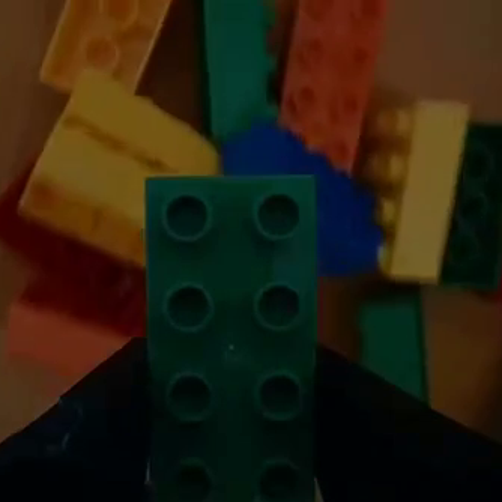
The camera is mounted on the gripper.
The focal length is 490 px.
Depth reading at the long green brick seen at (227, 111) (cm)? 16.6
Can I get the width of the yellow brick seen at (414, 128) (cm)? 2.8
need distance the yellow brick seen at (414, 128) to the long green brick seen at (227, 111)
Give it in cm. 6.9
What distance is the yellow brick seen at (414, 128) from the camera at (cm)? 17.5
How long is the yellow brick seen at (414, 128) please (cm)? 6.5
